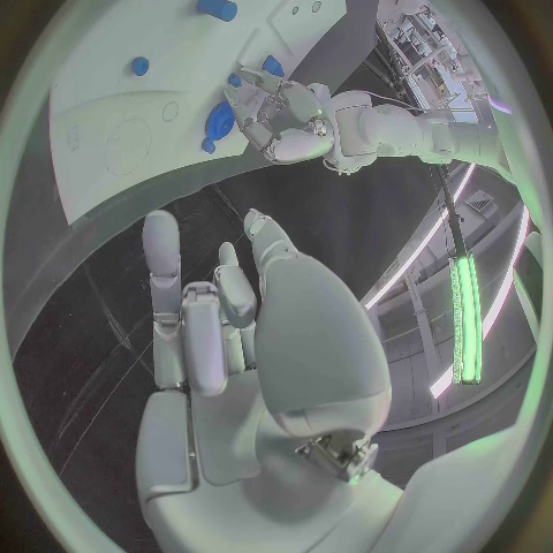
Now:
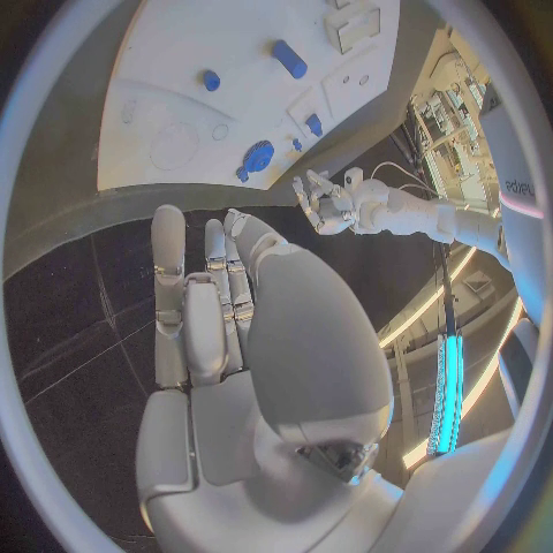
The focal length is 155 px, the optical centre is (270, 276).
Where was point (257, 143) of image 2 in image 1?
[214, 107]
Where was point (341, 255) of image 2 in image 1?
[336, 199]
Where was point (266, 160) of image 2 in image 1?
[229, 121]
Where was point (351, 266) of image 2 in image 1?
[349, 208]
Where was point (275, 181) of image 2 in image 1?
[248, 142]
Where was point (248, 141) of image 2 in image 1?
[203, 108]
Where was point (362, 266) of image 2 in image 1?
[359, 205]
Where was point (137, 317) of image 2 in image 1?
[149, 328]
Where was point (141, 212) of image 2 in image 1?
[117, 226]
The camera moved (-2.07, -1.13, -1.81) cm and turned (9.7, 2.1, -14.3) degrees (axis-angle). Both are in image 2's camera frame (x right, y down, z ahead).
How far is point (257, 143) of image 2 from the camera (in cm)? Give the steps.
In image 1: (214, 107)
Lens distortion: too large to triangulate
Estimated depth ≈ 23.2 cm
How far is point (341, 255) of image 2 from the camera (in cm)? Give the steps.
In image 1: (336, 199)
Lens distortion: too large to triangulate
Estimated depth ≈ 81.6 cm
